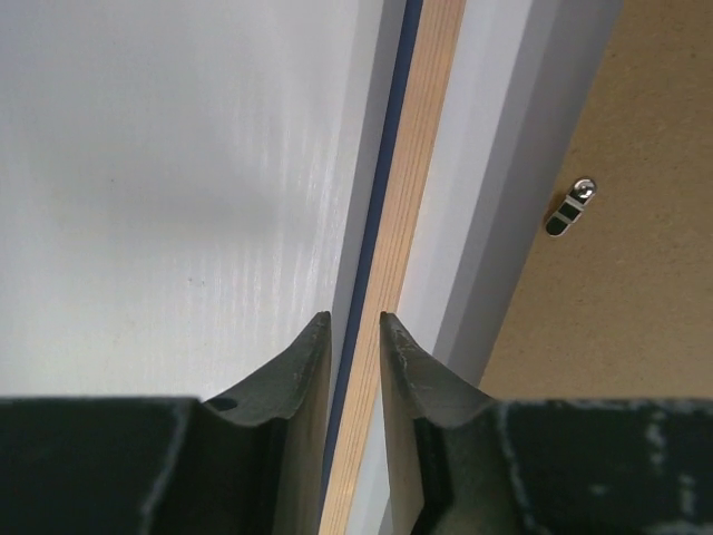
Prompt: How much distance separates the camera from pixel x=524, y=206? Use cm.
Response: approx. 18.2 cm

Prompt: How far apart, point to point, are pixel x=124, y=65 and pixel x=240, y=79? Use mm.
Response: approx. 36 mm

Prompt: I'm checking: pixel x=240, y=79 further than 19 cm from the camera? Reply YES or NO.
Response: NO

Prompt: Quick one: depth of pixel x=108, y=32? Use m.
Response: approx. 0.134 m

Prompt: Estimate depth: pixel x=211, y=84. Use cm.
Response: approx. 14.5 cm

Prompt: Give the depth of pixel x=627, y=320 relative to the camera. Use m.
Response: approx. 0.184 m

